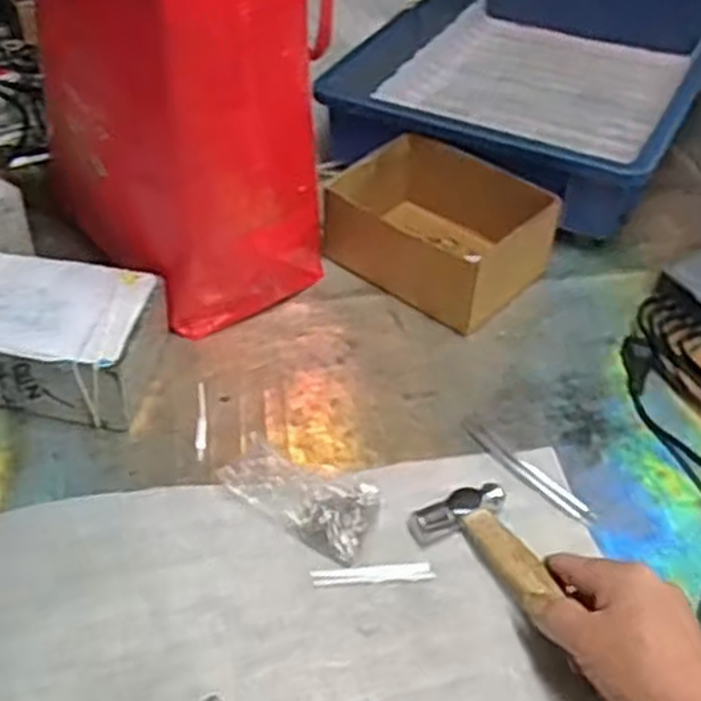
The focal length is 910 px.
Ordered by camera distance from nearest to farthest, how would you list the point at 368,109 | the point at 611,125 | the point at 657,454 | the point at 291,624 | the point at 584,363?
the point at 291,624 < the point at 657,454 < the point at 584,363 < the point at 368,109 < the point at 611,125

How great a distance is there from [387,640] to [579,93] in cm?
63.5

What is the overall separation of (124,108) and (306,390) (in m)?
0.22

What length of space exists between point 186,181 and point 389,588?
0.28m

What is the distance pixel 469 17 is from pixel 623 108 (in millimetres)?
218

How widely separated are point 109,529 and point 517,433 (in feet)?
0.90

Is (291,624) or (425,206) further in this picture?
(425,206)

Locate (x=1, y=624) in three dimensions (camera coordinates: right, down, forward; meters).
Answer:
(-0.197, 0.155, 0.498)

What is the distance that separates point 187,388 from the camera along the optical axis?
25.28 inches

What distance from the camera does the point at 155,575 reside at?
0.53m

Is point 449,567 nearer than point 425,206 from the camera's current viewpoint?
Yes

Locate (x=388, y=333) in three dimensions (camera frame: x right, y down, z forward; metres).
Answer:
(0.028, -0.012, 0.691)

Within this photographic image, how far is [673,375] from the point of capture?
65.6 centimetres

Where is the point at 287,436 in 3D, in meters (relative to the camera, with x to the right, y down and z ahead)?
(-0.042, 0.057, 0.602)

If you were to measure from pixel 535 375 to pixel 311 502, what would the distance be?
0.677ft

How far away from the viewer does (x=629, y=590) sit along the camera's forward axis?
45.3cm

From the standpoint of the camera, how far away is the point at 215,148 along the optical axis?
22.58 inches

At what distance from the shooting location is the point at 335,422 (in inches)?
24.27

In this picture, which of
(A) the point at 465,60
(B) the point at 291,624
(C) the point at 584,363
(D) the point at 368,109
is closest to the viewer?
(B) the point at 291,624

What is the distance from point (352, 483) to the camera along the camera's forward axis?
0.57m

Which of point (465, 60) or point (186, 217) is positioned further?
point (465, 60)

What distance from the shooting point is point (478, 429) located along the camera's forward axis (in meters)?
0.62

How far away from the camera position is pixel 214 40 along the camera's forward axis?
0.51 meters
